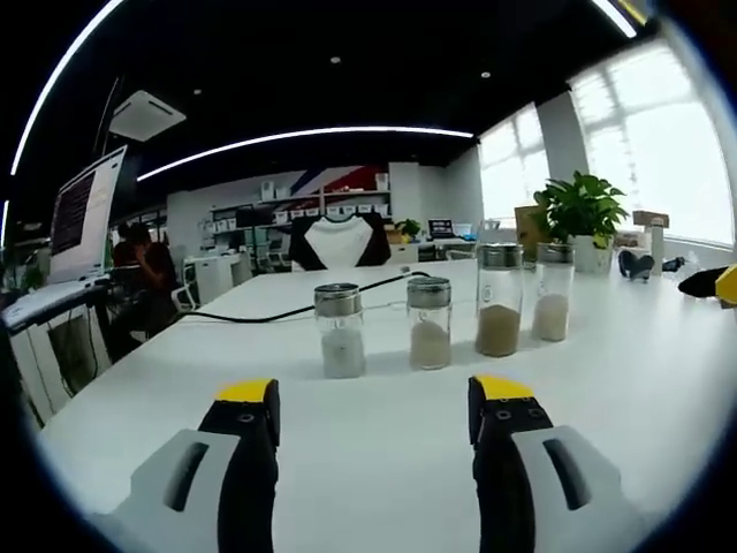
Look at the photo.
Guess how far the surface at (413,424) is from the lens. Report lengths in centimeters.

~15.2 cm

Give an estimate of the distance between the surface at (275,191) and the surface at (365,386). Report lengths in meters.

~5.275 m

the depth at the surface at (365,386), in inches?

~8.1 in

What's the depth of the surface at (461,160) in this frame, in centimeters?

~429.9 cm

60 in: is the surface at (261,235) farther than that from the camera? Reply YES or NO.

YES

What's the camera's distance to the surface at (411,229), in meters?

~3.054 m

